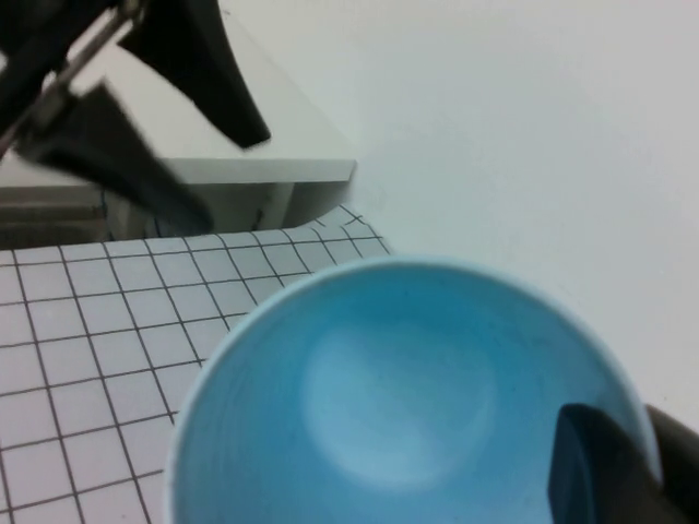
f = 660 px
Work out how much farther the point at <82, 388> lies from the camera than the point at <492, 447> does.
Roughly 34.0 centimetres farther from the camera.
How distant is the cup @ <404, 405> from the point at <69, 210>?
The distance is about 121.9 centimetres.
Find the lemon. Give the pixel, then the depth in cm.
I don't see a lemon.
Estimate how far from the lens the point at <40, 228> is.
121.4 centimetres, roughly.
